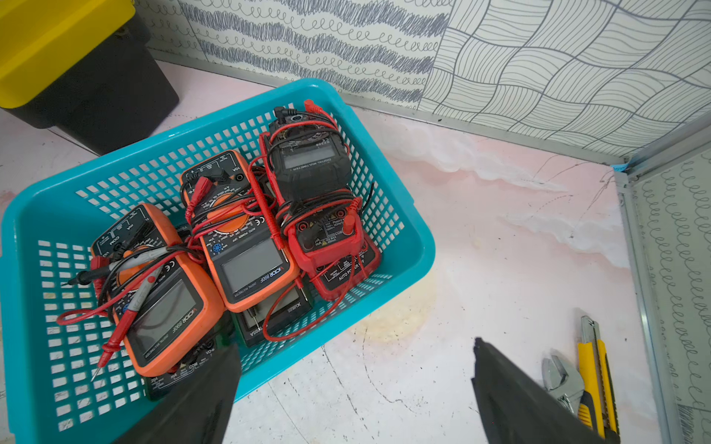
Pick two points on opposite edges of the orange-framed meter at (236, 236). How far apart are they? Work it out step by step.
Actual span ≈ 17.0 cm
Edges: (200, 162), (267, 297)
Span in the image = √((267 − 200)² + (297 − 162)²) = 151 px
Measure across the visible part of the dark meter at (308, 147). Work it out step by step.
Actual span ≈ 7.2 cm
Edges: (268, 162), (340, 137)
Span in the image = √((340 − 268)² + (162 − 137)²) = 76 px
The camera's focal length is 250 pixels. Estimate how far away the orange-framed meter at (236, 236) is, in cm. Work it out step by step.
Depth = focal length × actual span ÷ span in the image = 250 × 17.0 ÷ 151 = 28.1 cm
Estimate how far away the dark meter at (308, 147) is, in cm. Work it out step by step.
Depth = focal length × actual span ÷ span in the image = 250 × 7.2 ÷ 76 = 23.7 cm
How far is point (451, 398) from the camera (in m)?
0.288
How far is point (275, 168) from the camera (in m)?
0.222
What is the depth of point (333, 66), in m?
0.425
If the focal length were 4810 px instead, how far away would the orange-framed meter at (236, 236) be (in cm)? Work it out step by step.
Depth = focal length × actual span ÷ span in the image = 4810 × 17.0 ÷ 151 = 541.5 cm
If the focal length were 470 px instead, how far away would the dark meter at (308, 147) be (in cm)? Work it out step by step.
Depth = focal length × actual span ÷ span in the image = 470 × 7.2 ÷ 76 = 44.5 cm
